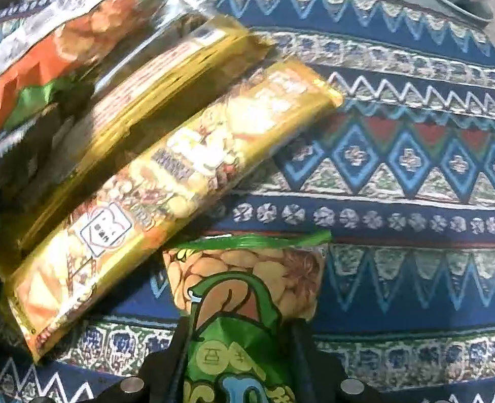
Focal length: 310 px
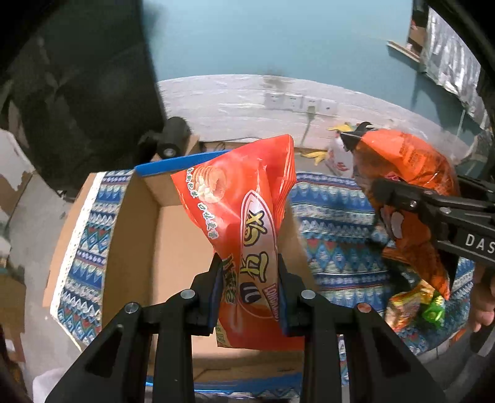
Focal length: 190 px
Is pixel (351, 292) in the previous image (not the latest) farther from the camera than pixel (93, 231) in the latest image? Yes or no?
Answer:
No.
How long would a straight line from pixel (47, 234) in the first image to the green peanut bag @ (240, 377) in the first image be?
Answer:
About 12.8 cm.
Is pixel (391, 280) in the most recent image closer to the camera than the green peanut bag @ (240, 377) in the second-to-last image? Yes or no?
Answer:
No.
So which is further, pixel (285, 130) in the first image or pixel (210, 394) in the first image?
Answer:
Pixel (285, 130) in the first image.
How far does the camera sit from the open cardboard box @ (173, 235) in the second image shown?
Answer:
About 32.6 cm.
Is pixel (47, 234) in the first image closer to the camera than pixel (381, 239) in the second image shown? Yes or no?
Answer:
Yes.
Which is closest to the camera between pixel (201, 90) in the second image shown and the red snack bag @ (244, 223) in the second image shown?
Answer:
The red snack bag @ (244, 223) in the second image shown.
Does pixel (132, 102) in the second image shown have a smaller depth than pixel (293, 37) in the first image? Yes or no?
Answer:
No.
